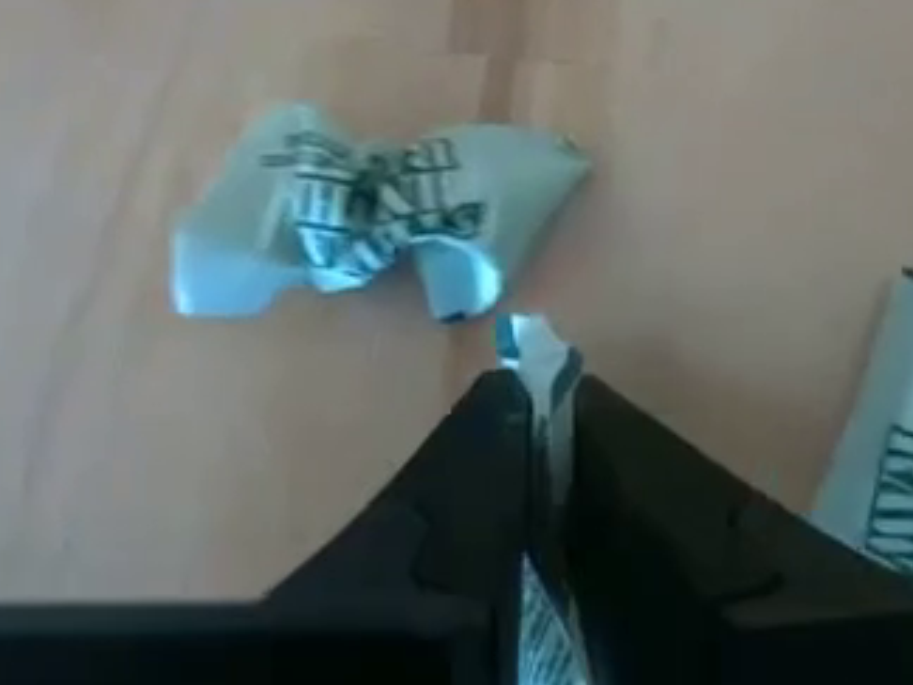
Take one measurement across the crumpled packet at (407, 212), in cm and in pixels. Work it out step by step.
True size ≈ 4.7 cm
Opposite edges: (184, 210), (556, 214)
Apparent size = √((556 - 184)² + (214 - 210)²) = 372 px
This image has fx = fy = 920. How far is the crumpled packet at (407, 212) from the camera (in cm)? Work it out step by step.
Depth = focal length × true size / apparent size = 920 × 4.7 / 372 = 11.6 cm
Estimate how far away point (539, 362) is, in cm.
10.5
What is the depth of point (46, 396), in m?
0.12
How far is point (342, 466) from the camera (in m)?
0.12
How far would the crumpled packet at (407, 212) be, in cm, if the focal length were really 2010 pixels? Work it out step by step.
Depth = focal length × true size / apparent size = 2010 × 4.7 / 372 = 25.4 cm
